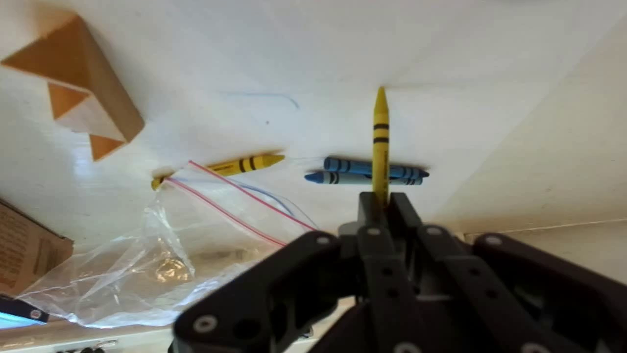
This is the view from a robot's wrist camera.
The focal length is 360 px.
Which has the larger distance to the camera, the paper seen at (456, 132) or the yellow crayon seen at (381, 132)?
paper

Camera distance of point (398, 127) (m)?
0.213

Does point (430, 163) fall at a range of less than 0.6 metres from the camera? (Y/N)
Y

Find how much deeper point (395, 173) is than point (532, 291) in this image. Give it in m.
0.146

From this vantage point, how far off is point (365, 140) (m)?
0.221

